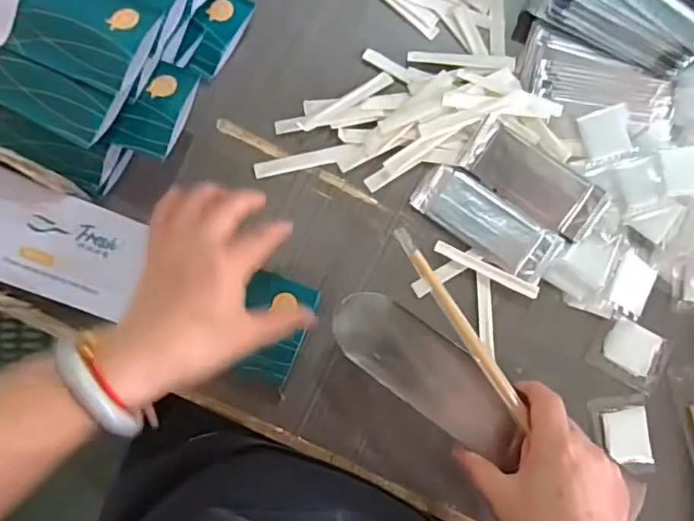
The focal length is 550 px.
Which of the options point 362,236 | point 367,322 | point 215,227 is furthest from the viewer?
point 362,236

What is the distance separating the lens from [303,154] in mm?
463

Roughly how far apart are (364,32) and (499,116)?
13.5 centimetres

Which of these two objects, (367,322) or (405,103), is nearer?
(367,322)

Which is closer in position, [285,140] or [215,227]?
[215,227]

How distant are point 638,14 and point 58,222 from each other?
0.489m

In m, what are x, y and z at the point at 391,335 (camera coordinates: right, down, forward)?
(0.035, 0.056, 0.410)

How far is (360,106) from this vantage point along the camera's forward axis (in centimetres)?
46.3

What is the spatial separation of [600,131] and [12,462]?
466 millimetres

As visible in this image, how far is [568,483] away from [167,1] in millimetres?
422

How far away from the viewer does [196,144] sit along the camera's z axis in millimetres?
462

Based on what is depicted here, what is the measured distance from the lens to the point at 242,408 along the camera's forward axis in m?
0.440

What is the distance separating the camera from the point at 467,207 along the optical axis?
45.5cm

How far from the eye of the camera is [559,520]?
30.7cm

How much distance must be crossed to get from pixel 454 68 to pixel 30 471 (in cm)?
41.1

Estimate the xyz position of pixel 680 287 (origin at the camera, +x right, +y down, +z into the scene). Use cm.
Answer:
(28.2, 2.2, 44.6)

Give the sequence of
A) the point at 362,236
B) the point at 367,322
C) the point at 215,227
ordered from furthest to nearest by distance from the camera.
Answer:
the point at 362,236 > the point at 367,322 > the point at 215,227

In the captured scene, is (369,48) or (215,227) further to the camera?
(369,48)

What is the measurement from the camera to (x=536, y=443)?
334mm

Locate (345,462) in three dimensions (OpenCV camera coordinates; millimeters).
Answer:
(0, 159, 435)

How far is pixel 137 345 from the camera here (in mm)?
328

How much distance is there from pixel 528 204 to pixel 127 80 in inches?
12.60

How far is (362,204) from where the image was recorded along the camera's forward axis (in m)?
0.459
